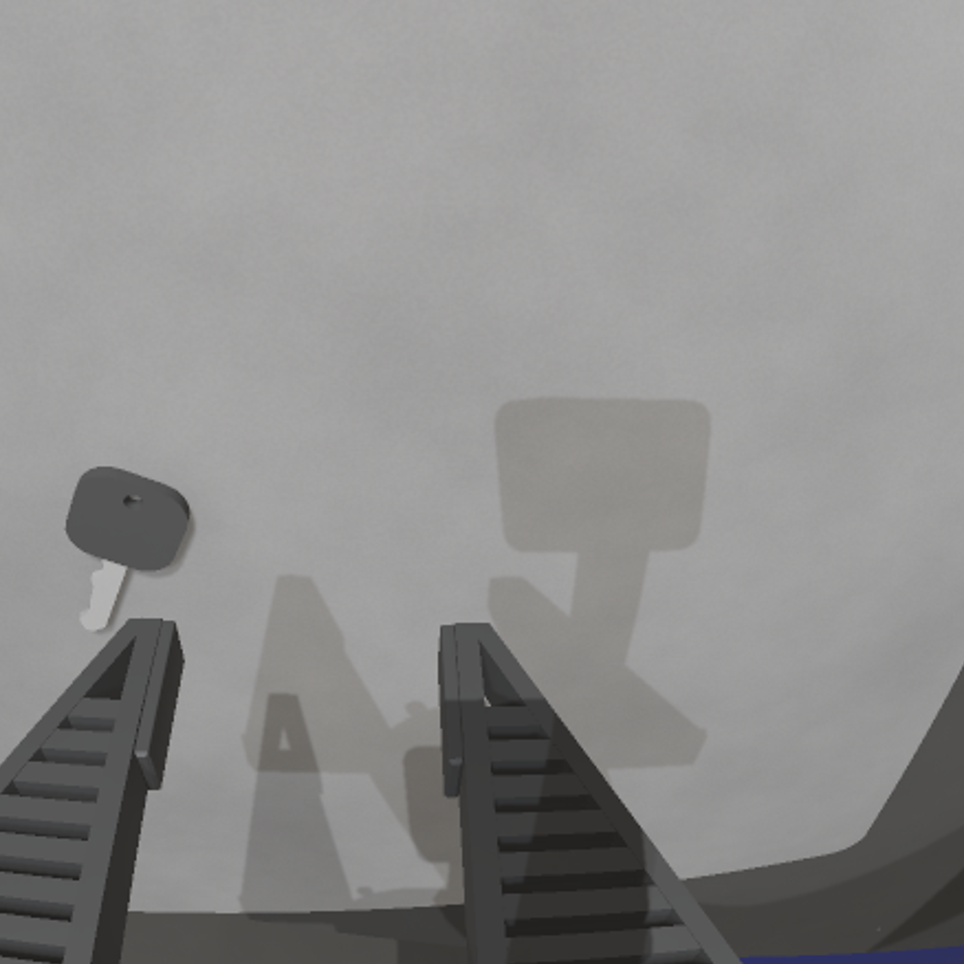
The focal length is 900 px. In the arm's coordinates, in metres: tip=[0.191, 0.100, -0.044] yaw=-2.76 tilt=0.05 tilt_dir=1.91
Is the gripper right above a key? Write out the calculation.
Key: at (124, 531)
Where the gripper would land: (326, 425)
Error right in the picture ≈ -0.041 m
Error up in the picture ≈ -0.024 m
Picture right, in the arm's axes = (cos(yaw), sin(yaw)) = (cos(-2.76), sin(-2.76)) = (-0.928, -0.372)
Picture up, in the arm's axes = (-sin(yaw), cos(yaw)) = (0.372, -0.928)
Move = error right · picture right + error up · picture up = -0.041 · (-0.928, -0.372) + (-0.024) · (0.372, -0.928) = (0.029, 0.038) m
Goal = tip + move = (0.191, 0.100) + (0.029, 0.038) = (0.220, 0.138) m
Length of the move = √(0.029² + 0.038²) = 0.048 m
Lined up (within 0.02 m)? 0.048 ≥ 0.02, so no
